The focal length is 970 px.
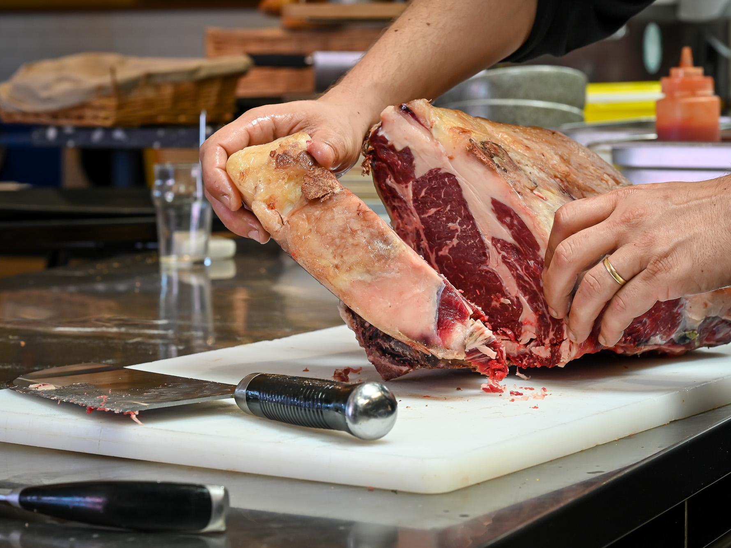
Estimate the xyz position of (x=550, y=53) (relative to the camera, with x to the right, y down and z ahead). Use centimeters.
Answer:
(42, -51, 223)

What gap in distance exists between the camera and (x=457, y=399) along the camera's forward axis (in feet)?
4.29

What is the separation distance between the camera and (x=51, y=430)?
1152 millimetres

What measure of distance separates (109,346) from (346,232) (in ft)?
2.19

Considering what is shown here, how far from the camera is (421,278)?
50.6 inches

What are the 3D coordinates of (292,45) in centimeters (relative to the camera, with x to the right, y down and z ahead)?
(-43, -137, 582)

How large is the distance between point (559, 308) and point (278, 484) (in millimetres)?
546

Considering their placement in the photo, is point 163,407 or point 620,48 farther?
point 620,48

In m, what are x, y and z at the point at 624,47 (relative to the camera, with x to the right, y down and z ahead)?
(1.62, -1.41, 6.06)

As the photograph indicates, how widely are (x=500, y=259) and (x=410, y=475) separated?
535 mm

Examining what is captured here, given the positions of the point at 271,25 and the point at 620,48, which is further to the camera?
the point at 271,25

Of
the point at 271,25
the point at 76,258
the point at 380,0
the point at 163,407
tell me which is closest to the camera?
the point at 163,407

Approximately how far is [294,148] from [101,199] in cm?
274

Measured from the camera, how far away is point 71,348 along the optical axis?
5.79 feet

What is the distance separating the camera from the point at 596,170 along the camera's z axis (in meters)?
1.64

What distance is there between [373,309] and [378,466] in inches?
14.0

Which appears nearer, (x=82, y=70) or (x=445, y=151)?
(x=445, y=151)

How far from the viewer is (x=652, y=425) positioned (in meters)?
1.23

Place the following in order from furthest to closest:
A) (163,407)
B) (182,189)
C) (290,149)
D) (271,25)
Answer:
(271,25) > (182,189) > (290,149) > (163,407)

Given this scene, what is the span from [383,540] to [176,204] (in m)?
2.08

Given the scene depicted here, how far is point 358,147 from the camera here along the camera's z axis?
5.34ft

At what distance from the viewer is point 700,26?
6.16 m

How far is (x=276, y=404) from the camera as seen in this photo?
3.66 ft
